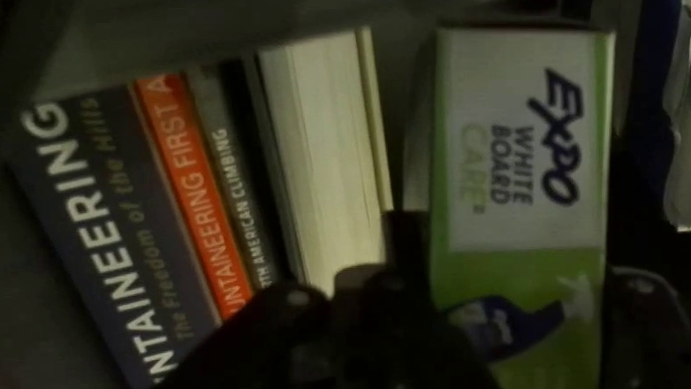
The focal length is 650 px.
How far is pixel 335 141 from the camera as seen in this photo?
183mm

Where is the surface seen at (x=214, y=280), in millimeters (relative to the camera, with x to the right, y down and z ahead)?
(-39, 26, 197)

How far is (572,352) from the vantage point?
0.13m

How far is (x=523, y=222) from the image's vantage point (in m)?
0.13

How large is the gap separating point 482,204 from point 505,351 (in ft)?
0.10

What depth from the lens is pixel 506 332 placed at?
0.422 feet

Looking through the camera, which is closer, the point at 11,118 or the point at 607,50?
the point at 11,118

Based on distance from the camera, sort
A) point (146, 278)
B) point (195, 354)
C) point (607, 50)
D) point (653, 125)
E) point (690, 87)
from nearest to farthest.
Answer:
point (195, 354) → point (607, 50) → point (146, 278) → point (690, 87) → point (653, 125)

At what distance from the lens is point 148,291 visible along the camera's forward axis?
0.19m

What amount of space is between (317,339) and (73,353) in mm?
113

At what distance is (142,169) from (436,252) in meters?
0.08

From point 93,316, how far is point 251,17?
0.454 ft

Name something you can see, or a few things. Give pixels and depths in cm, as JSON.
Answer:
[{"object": "pale book", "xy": [325, 149], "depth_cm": 18.4}]

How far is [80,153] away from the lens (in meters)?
0.16

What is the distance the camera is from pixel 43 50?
0.08 metres

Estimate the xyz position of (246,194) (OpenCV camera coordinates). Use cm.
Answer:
(-2.8, 0.0, 18.6)

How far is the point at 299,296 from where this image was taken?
119 mm

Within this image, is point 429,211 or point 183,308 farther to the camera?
point 183,308
